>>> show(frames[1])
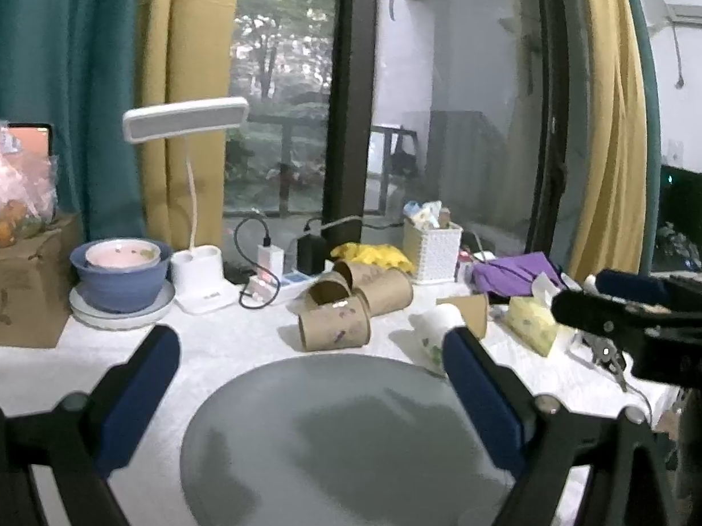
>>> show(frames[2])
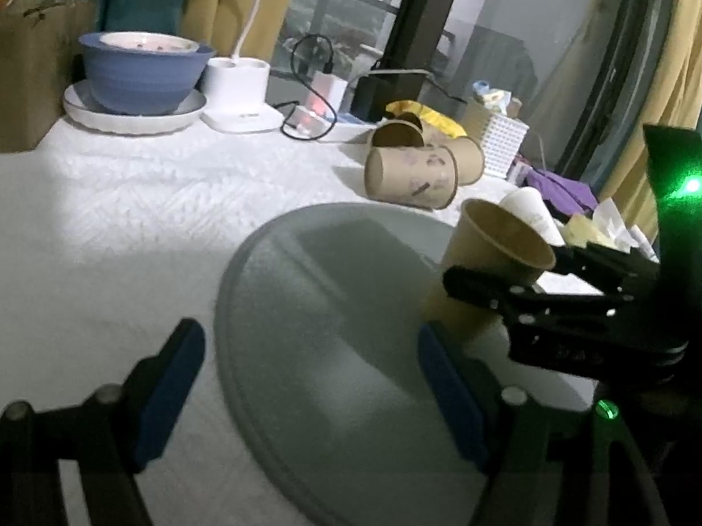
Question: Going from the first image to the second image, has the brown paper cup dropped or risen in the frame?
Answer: risen

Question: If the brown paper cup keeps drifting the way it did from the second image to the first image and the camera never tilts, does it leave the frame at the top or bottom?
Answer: bottom

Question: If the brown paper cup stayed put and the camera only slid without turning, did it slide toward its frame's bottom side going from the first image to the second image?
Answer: yes

